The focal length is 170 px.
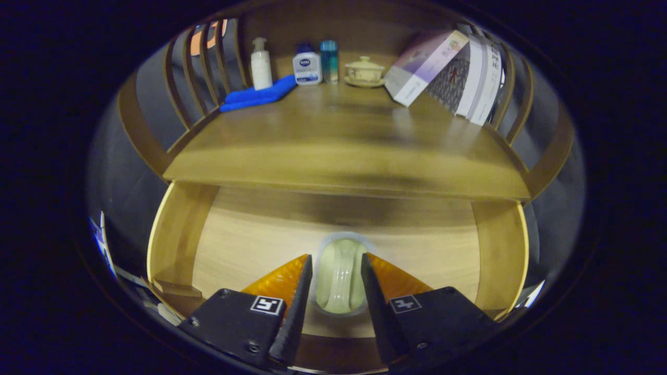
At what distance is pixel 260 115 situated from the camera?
0.699ft

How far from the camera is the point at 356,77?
0.831 feet

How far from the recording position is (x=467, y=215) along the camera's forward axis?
0.216 m

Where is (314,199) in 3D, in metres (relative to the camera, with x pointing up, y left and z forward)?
(-0.016, 0.035, 0.242)

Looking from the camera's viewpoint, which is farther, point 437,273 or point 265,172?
point 437,273

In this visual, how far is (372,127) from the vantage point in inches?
7.01

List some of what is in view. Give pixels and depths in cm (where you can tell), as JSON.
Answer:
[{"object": "saucer", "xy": [365, 85], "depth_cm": 26.5}, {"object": "white lotion bottle", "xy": [307, 65]}, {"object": "folded blue cloth", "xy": [258, 95], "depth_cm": 23.6}, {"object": "white pump bottle", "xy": [260, 64]}, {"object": "teal bottle", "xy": [328, 61]}]

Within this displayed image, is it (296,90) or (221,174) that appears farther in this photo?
(296,90)

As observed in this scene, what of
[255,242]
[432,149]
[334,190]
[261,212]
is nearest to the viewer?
[334,190]

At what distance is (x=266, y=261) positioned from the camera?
0.620ft

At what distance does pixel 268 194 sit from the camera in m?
0.251

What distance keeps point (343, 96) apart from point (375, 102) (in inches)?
2.27

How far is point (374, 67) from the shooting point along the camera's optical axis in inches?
8.96

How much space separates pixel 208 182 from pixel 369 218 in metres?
0.207

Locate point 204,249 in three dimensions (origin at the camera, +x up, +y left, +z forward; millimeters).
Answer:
(-110, 218, 189)

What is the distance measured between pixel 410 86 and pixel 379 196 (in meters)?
0.210

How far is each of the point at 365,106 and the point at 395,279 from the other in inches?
9.64

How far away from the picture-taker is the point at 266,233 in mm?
214
